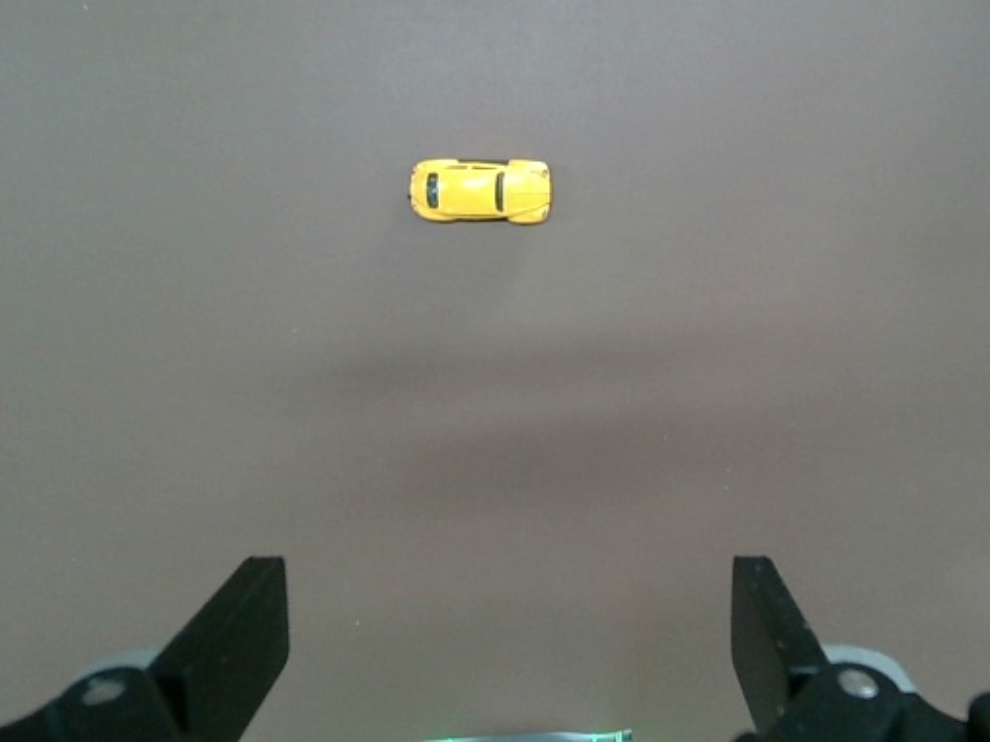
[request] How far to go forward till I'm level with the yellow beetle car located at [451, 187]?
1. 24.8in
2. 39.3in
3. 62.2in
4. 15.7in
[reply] 4
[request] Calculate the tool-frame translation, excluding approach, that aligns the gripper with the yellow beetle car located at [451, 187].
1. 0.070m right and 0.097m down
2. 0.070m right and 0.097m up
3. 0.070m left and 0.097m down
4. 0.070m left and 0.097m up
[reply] 4
